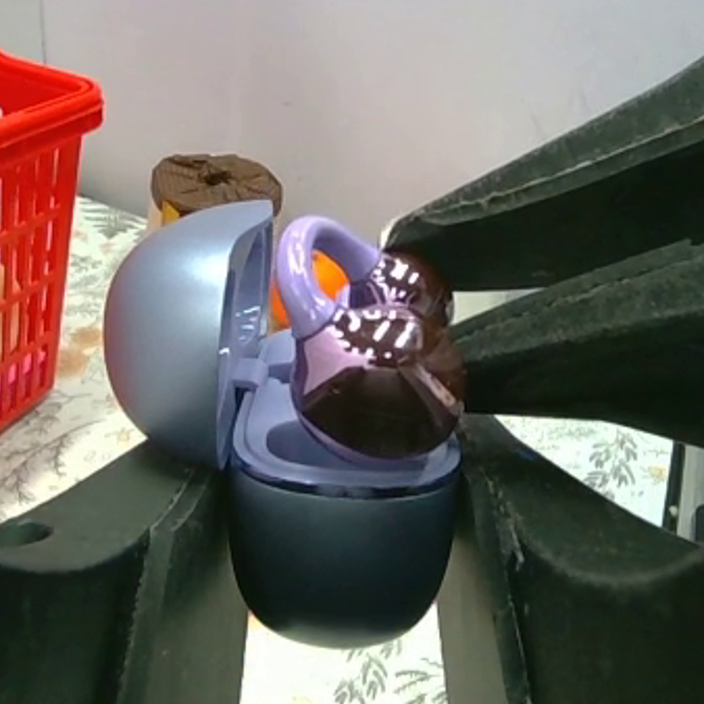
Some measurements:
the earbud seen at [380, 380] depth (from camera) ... 9 cm
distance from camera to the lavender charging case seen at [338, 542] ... 9 cm
